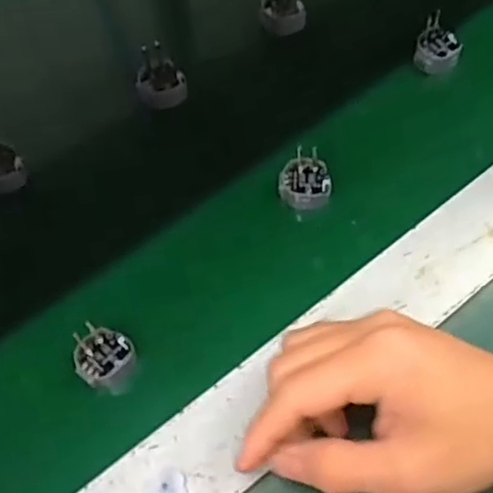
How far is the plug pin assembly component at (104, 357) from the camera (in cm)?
34.4
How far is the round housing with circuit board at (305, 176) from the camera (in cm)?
37.9
